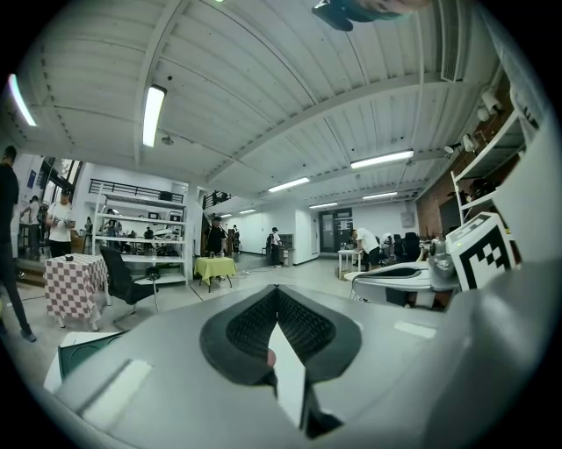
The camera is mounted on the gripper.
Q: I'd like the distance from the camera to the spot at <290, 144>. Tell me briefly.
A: Maybe 2.36 meters.
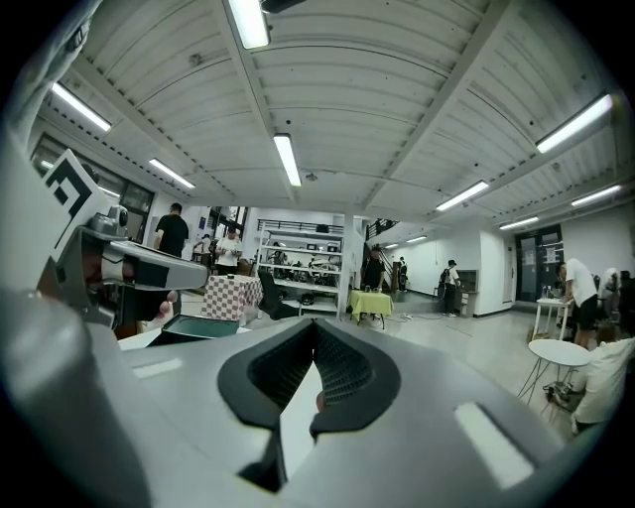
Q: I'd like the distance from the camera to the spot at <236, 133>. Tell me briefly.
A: Maybe 1.79 meters.
